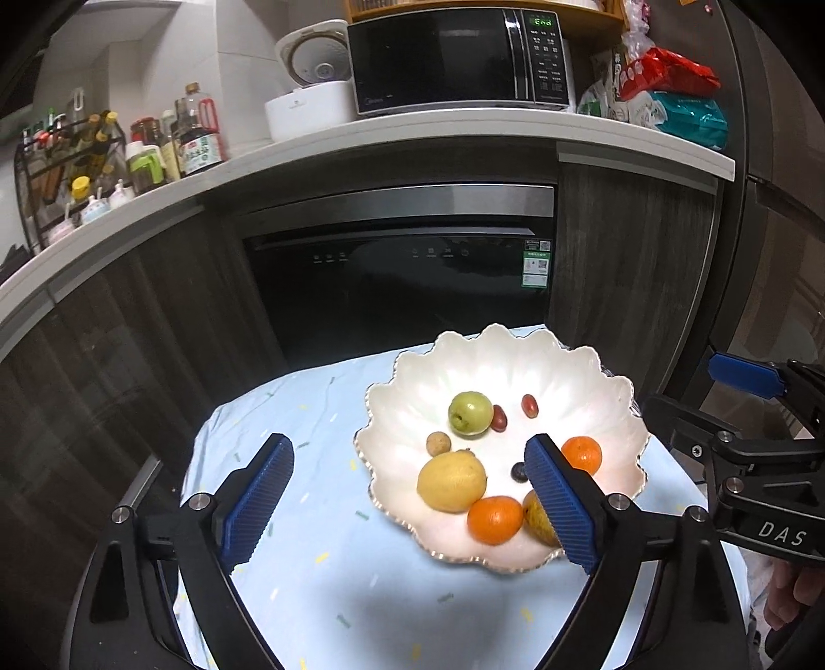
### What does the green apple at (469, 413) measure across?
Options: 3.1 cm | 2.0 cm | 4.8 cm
4.8 cm

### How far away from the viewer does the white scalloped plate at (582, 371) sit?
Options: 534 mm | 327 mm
327 mm

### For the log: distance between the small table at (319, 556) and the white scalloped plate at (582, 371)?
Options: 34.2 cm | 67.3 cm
34.2 cm

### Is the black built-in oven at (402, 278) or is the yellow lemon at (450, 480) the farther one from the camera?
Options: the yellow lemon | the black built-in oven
the black built-in oven

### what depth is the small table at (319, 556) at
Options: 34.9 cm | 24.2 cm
24.2 cm

